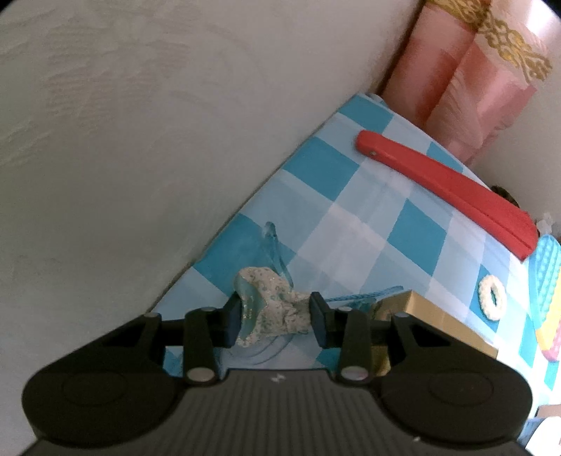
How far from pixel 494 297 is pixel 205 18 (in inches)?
12.30

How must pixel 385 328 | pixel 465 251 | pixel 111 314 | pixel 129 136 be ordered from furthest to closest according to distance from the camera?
pixel 465 251
pixel 111 314
pixel 385 328
pixel 129 136

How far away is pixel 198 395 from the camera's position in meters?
0.05

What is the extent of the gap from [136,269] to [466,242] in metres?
0.29

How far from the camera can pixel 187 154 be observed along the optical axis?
0.10 metres

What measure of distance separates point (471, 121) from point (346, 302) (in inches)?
12.55

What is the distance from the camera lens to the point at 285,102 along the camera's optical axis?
0.15 m

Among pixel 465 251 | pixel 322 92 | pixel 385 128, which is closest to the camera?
pixel 322 92

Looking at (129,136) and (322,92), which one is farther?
(322,92)

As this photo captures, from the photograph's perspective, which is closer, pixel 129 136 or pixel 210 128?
pixel 129 136

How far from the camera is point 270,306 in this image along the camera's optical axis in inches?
5.39

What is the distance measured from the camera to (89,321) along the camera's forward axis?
9.9 cm

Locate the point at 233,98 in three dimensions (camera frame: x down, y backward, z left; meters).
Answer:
(-0.060, -0.102, 0.019)

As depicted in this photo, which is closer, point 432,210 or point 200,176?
point 200,176

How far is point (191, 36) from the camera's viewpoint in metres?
0.06

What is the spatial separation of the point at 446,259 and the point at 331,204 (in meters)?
0.12

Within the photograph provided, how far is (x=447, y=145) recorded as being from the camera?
32.7cm

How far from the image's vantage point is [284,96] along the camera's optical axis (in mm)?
141

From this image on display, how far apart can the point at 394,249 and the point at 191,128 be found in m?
0.18

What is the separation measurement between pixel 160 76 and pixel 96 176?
0.117ft

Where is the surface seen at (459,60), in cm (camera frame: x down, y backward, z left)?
(-26.6, -25.6, -27.6)

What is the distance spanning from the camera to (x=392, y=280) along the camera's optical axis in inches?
7.62

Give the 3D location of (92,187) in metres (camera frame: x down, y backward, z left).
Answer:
(-0.015, -0.064, 0.057)
